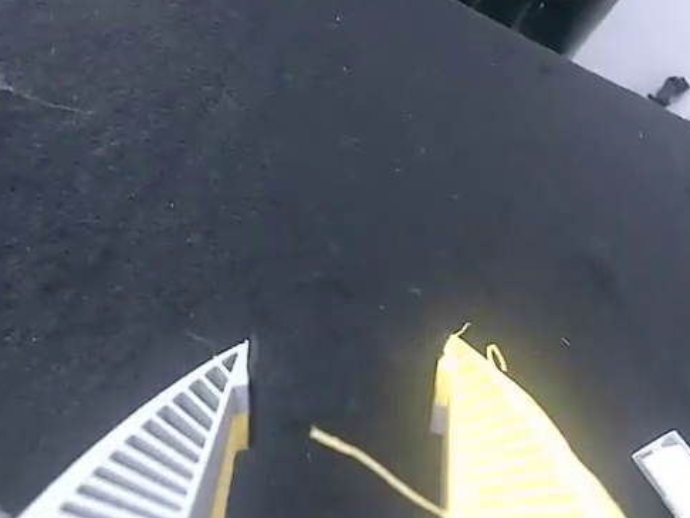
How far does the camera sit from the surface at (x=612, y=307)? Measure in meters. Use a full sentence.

The distance between the lens and the surface at (x=612, y=307) is 0.272 m.

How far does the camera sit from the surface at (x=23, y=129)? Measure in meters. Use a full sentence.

The distance between the lens and the surface at (x=23, y=129) is 0.220 m.

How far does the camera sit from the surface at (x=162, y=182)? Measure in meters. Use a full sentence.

The distance between the lens and the surface at (x=162, y=182) is 0.230 m.

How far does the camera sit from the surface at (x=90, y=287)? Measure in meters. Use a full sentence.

The distance between the lens and the surface at (x=90, y=287) is 0.198 m.

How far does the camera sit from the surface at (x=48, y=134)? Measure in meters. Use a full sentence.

The distance between the lens and the surface at (x=48, y=134) is 0.224 m.

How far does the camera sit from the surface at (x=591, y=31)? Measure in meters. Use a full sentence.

The distance between the lens and the surface at (x=591, y=31) is 1.543 m.

